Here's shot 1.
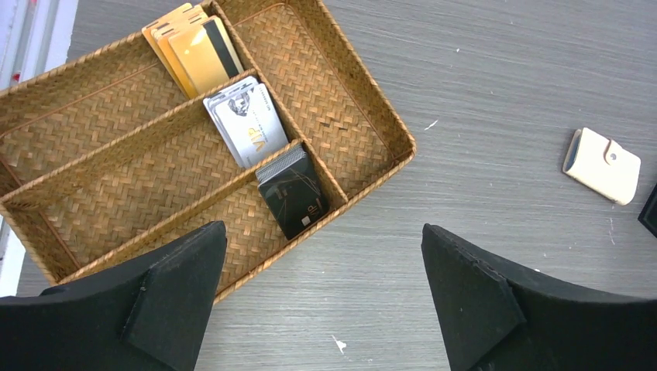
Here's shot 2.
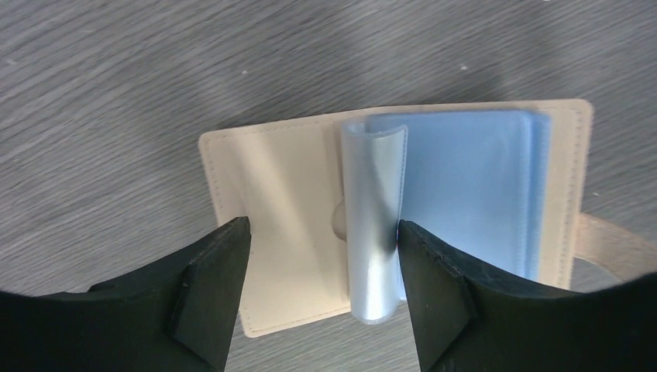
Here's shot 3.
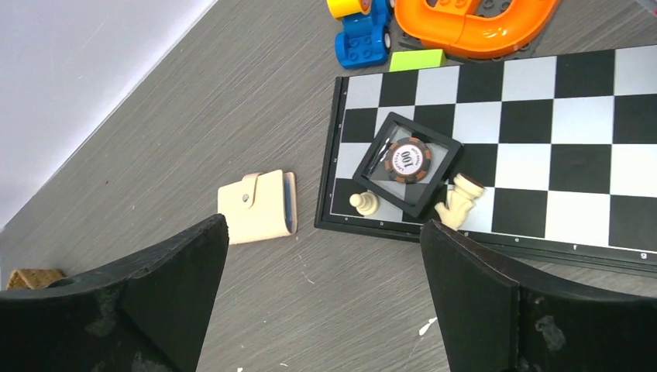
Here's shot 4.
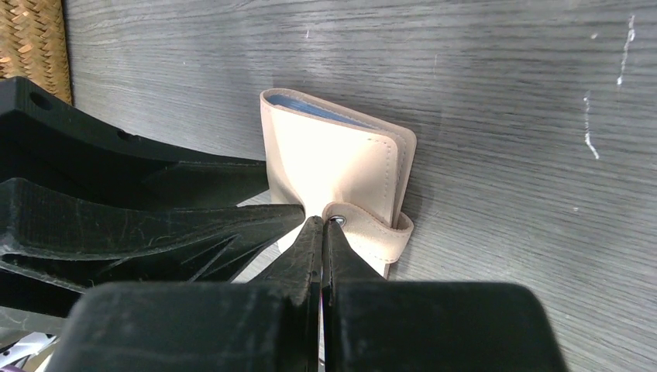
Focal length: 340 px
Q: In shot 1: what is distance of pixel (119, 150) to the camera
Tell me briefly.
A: The distance from the camera to pixel (119, 150) is 0.32 m.
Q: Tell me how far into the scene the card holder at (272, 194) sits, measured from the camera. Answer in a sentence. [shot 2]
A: The distance between the lens and the card holder at (272, 194) is 0.17 m.
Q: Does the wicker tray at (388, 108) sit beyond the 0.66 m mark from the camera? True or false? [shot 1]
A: False
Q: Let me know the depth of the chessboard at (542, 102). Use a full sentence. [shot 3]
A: The distance from the camera to the chessboard at (542, 102) comes out to 0.25 m.
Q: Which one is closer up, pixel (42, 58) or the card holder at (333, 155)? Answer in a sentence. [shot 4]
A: Comparing pixel (42, 58) and the card holder at (333, 155), the smaller distance from the camera belongs to the card holder at (333, 155).
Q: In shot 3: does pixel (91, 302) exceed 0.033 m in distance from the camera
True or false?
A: True
